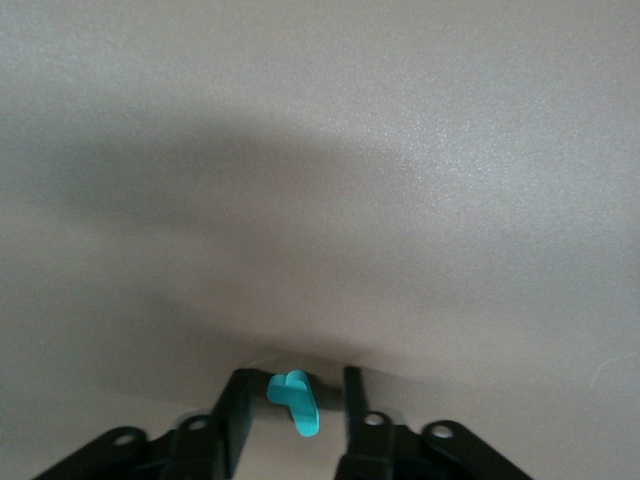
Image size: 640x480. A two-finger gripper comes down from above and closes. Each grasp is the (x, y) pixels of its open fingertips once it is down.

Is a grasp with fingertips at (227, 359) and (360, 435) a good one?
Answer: Yes

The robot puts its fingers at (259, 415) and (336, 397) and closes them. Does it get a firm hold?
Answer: Yes

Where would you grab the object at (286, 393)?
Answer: [[242, 400], [348, 394]]

